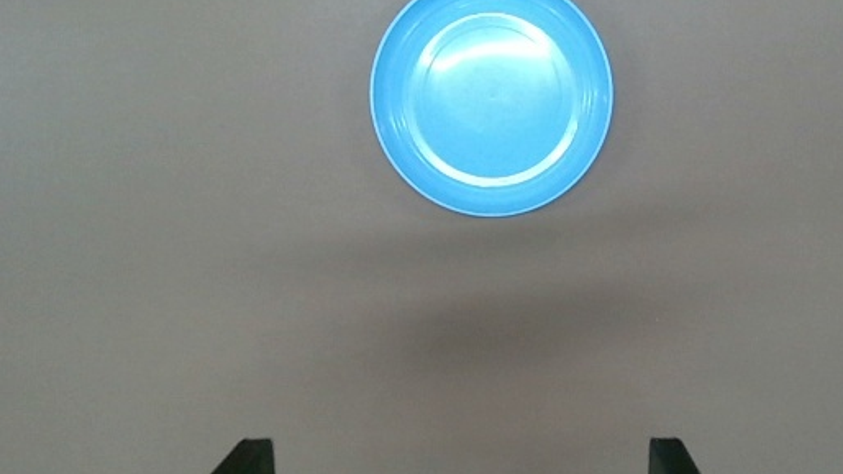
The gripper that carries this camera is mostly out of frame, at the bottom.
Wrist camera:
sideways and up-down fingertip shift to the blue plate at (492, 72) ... right: 0.1 centimeters; up: 14.6 centimeters
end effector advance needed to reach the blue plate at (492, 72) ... 38.1 centimeters
